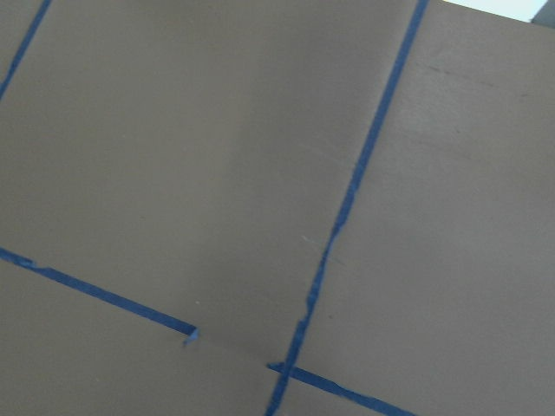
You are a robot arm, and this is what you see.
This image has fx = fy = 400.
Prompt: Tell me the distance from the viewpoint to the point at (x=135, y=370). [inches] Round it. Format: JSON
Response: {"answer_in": 15}

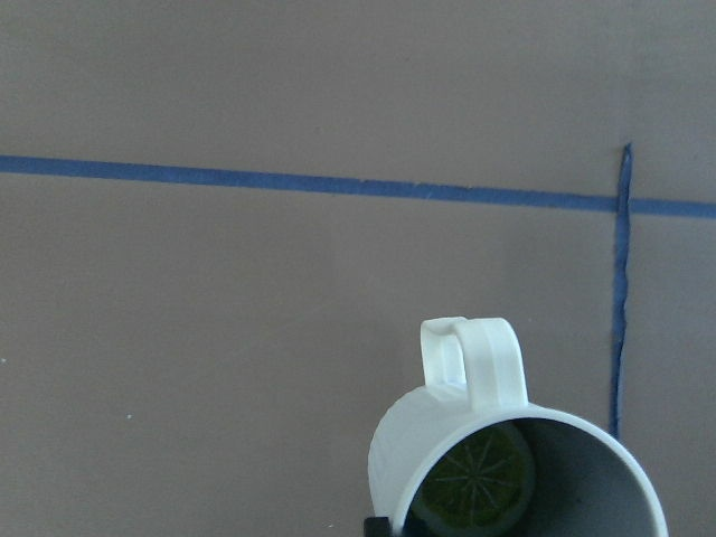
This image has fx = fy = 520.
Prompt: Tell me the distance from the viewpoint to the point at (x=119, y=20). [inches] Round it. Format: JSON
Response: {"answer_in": 12}

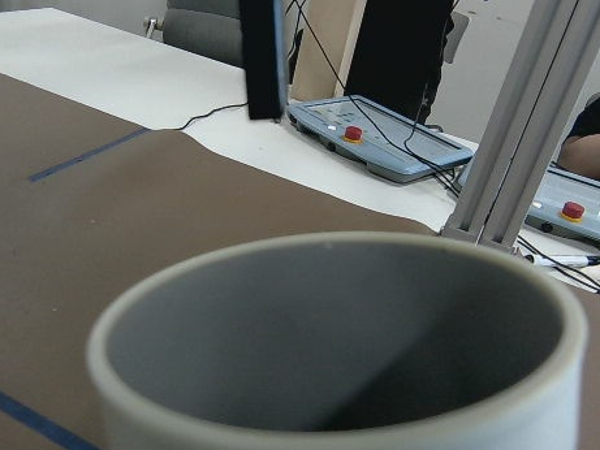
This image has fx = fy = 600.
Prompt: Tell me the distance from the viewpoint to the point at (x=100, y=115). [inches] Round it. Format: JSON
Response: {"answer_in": 29}

